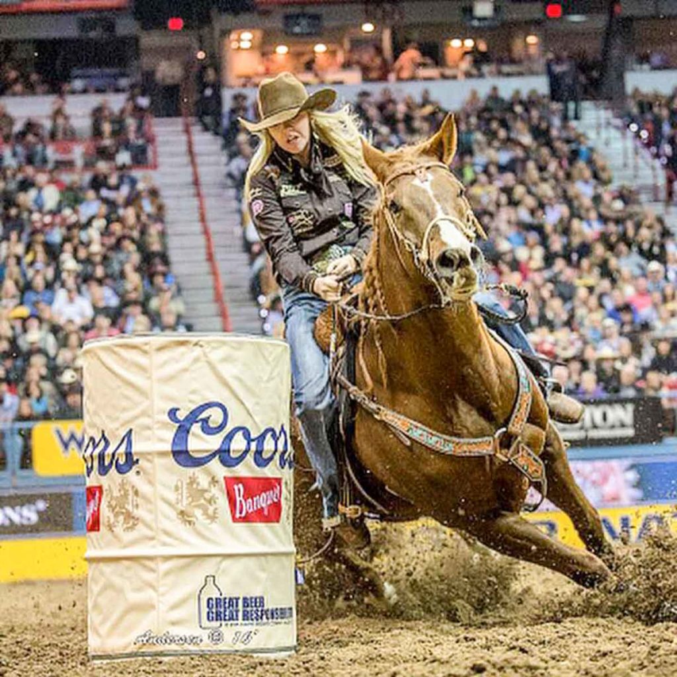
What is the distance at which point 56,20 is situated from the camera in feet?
87.5

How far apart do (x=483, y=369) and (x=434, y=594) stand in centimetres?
216

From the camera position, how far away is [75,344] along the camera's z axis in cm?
1694

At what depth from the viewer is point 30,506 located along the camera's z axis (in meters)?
12.2

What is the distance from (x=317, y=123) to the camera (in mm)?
7148

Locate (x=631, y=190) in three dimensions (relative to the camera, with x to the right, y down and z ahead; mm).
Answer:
(4435, -2250, 22500)

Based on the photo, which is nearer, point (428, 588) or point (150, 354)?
point (150, 354)

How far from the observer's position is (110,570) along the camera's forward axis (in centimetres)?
543

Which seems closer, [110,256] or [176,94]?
[110,256]

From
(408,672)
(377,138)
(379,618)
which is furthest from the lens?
(377,138)

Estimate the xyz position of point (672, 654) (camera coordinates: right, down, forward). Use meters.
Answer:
(1.10, 1.04, 4.89)

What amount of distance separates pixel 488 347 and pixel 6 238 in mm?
14771

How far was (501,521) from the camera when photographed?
21.0 feet

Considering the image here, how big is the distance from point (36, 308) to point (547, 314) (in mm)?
6192

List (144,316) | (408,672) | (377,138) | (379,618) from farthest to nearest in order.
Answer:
(377,138), (144,316), (379,618), (408,672)

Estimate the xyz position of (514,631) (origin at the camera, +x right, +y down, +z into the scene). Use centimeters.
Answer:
(70, 116, 589)

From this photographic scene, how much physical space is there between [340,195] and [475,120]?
17021mm

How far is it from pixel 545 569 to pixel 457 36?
62.5ft

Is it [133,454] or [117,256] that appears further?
[117,256]

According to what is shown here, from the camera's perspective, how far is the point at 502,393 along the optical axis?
6281mm

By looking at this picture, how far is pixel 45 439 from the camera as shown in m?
12.5

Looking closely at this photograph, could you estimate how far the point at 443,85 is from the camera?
978 inches

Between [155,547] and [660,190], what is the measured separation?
19.2 meters
